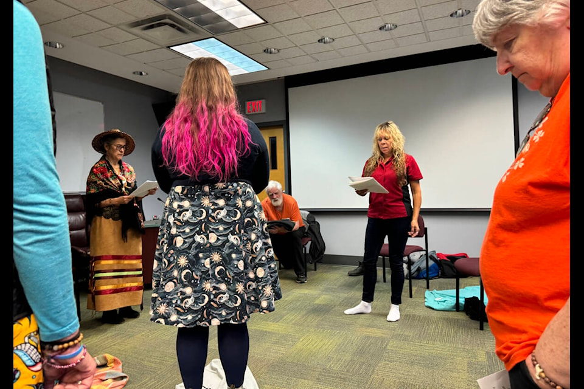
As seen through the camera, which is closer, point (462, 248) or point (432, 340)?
point (432, 340)

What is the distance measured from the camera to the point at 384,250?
3.82 m

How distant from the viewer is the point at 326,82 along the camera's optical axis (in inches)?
209

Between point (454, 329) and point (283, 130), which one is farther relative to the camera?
point (283, 130)

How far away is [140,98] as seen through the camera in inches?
224

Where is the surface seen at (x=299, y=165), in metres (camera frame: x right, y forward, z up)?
(0.11, 5.55, 0.43)

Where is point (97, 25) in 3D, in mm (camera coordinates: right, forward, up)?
(-1871, 3592, 1625)

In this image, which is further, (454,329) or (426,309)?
(426,309)

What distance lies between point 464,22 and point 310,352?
11.3 ft

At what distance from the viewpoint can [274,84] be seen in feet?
18.7

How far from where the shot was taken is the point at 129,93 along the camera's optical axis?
551 centimetres

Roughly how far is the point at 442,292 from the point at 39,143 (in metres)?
3.57

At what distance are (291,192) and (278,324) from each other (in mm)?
2939

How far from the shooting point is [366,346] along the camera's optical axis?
7.97 feet

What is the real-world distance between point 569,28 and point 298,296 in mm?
3366

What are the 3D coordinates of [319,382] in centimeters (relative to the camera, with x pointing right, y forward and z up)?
(15, 197, -99)

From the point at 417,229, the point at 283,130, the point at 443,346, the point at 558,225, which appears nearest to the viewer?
the point at 558,225

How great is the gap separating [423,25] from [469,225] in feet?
7.85

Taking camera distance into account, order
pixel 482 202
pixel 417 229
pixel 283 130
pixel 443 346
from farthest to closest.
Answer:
pixel 283 130
pixel 482 202
pixel 417 229
pixel 443 346

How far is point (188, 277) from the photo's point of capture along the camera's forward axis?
140cm

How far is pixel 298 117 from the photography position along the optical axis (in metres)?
5.52

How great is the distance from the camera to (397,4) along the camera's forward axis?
337 cm

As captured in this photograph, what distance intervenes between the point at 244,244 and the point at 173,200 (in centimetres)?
32
